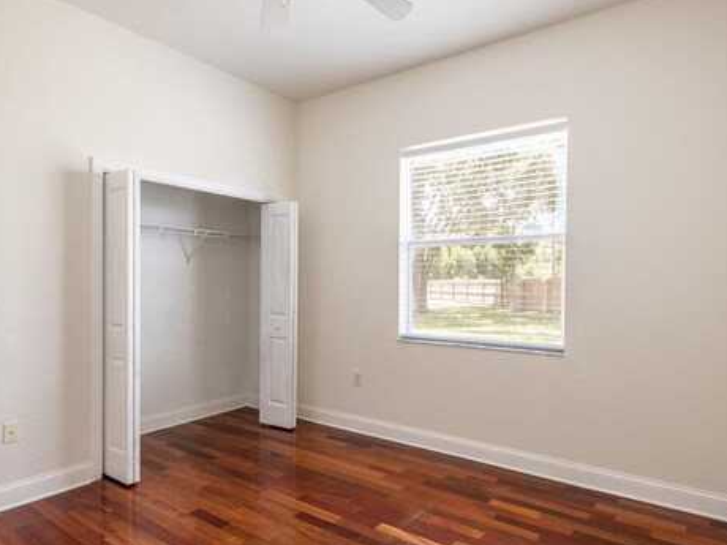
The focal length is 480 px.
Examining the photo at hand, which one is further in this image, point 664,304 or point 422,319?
point 422,319

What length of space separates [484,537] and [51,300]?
2.87 meters

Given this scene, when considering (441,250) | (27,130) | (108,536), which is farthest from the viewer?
(441,250)

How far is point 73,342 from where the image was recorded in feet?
10.4

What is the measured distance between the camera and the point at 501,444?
10.7ft

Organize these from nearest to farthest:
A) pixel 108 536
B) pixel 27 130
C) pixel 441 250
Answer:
pixel 108 536
pixel 27 130
pixel 441 250

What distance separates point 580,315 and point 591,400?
21.3 inches

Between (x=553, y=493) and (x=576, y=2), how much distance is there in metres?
3.00

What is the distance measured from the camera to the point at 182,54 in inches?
149

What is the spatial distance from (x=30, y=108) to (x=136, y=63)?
2.64 feet

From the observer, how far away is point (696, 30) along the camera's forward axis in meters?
2.59

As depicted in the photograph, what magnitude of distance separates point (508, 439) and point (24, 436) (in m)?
3.02

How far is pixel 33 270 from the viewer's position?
300cm

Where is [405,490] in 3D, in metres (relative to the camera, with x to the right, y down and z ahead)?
(0.27, 1.35, 2.92)

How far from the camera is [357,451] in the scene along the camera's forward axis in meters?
3.63

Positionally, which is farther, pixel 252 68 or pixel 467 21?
pixel 252 68

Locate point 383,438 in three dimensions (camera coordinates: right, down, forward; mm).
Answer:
(172, 1372, 3902)

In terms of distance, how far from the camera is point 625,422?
2.78 meters

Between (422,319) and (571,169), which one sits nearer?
(571,169)

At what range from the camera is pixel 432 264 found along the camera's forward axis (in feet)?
12.4

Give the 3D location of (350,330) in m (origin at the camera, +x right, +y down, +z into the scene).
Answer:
(-0.11, 0.52, 4.19)

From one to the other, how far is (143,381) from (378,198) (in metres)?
2.52

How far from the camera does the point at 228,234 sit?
4.82 m
